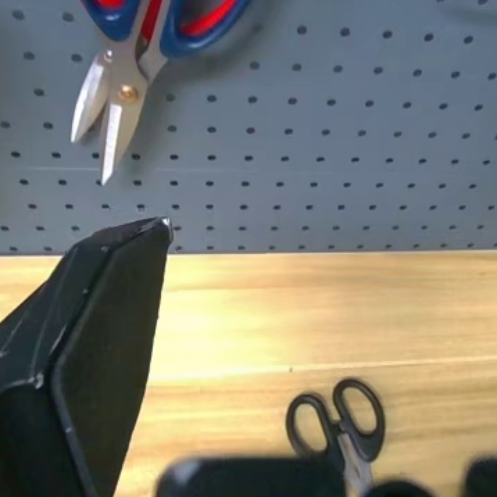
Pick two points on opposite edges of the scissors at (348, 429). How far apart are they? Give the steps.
True size ≈ 6.2 cm
Endpoints: (299, 395), (379, 452)
Apparent size = √((379 − 299)² + (452 − 395)²) = 98 px
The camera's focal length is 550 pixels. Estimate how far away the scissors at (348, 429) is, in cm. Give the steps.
Depth = focal length × true size ÷ apparent size = 550 × 6.2 ÷ 98 = 34.8 cm
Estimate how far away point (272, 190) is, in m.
0.382
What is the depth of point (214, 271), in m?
0.420
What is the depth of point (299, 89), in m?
0.322
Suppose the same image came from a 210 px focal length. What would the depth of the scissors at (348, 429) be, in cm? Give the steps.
Depth = focal length × true size ÷ apparent size = 210 × 6.2 ÷ 98 = 13.3 cm
